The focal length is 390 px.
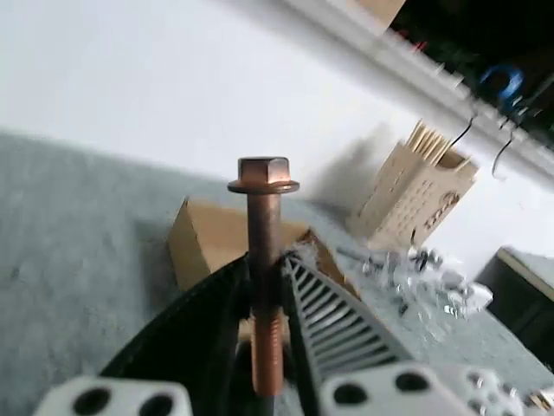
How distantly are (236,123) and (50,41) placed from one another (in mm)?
220

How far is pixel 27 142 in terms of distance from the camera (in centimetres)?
39.0

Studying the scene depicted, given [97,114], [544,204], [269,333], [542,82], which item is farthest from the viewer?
[544,204]

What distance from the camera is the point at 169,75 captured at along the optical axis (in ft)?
1.438

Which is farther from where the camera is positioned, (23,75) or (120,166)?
(120,166)

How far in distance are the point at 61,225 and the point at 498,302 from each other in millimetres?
1268

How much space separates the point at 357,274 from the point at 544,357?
3.121ft

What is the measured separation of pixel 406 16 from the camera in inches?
28.64

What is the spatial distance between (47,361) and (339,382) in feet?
0.692

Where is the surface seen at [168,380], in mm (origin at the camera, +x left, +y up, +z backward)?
(21, -33, -76)

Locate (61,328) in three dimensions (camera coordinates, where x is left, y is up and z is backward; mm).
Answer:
(133, -74, -242)

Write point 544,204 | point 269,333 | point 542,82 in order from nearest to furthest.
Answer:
1. point 269,333
2. point 542,82
3. point 544,204

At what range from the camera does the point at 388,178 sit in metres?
0.595

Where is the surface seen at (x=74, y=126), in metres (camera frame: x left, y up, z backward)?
(0.218, 0.088, -0.422)

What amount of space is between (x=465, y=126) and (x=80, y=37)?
64.9 centimetres

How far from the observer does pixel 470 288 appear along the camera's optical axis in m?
0.605

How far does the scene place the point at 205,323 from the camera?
97 mm

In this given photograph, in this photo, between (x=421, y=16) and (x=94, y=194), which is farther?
(x=421, y=16)

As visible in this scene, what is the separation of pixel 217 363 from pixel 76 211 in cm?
30.5

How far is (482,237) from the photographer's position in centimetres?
102.1

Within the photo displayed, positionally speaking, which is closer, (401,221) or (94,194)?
(94,194)

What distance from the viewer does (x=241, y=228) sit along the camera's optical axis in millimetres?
393

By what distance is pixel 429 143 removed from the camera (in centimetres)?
59.2
